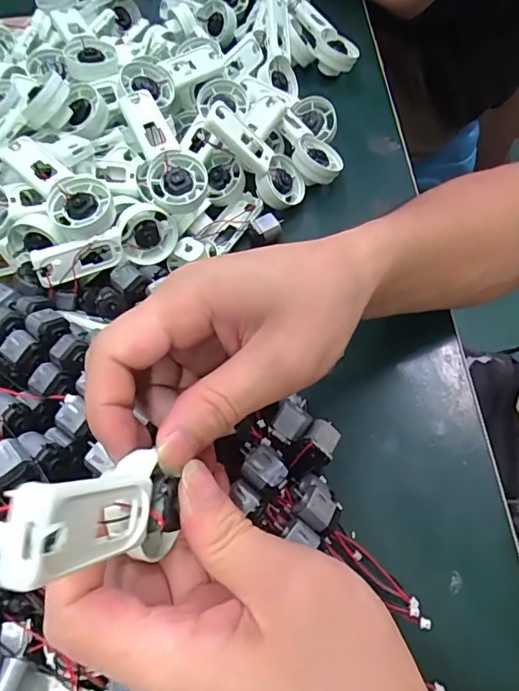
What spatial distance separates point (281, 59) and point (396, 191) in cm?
15.4

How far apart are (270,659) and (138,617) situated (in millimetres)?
42

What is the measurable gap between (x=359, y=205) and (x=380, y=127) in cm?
7.6

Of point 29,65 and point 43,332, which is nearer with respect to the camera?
point 43,332

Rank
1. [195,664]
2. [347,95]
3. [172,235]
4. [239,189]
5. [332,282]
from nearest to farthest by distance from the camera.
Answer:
[195,664] < [332,282] < [172,235] < [239,189] < [347,95]

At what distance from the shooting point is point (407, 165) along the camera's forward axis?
0.430 metres

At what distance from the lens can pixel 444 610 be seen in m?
0.266

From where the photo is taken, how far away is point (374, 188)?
421 millimetres

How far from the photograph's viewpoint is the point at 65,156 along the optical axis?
32.5 centimetres

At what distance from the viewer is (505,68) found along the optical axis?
2.351ft

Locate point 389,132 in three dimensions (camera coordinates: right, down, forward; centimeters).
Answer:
(11.2, -18.3, 43.0)

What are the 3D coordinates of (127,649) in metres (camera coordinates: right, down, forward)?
(-0.039, 0.089, 0.147)

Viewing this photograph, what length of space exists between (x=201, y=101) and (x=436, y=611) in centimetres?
38.1

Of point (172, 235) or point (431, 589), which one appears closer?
point (431, 589)

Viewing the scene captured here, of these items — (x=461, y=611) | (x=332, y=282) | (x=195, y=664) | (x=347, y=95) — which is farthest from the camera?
(x=347, y=95)

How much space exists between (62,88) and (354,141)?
229mm

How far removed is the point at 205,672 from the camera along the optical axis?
14.0cm

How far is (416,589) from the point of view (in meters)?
0.273

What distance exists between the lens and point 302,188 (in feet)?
1.310

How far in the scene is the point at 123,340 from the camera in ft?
0.597

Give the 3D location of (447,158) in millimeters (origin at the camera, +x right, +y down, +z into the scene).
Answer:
(314, -313, 836)

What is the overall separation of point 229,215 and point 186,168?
6.0 cm

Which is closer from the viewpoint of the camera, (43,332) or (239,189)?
(43,332)
